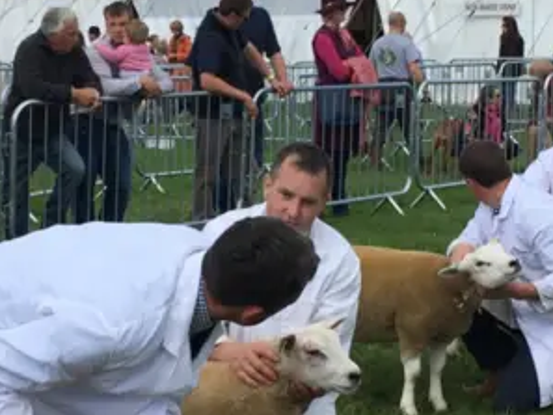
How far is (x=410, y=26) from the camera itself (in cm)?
2290

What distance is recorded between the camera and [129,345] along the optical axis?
3041mm

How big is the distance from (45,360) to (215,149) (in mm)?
7202

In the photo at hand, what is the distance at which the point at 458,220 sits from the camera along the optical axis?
11.5 metres

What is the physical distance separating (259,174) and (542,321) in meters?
4.85

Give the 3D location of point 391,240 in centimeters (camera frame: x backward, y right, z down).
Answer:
(-1031, 93, 27)

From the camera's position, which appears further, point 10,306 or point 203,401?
point 203,401

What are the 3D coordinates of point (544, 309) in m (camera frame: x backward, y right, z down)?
(-6.06, 1.28, 0.49)

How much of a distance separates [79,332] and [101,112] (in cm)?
635

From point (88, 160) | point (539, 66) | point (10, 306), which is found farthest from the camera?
point (539, 66)

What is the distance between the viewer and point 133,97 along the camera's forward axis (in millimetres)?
9488

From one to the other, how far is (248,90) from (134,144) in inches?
65.3

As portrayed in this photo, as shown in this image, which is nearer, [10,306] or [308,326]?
[10,306]

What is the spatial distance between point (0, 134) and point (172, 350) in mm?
5876

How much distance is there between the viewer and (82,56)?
8.98m

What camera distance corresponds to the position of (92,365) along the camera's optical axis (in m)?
3.04

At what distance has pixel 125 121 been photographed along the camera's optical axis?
9547mm

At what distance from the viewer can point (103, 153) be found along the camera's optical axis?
9261mm

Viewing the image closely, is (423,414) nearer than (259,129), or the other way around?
(423,414)

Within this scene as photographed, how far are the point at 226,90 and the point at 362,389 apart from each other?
388cm

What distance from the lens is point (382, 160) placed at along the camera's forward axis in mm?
12798

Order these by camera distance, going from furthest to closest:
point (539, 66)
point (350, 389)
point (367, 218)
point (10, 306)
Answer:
point (539, 66) → point (367, 218) → point (350, 389) → point (10, 306)

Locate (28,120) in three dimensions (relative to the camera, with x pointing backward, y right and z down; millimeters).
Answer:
(-8650, -1646, -581)
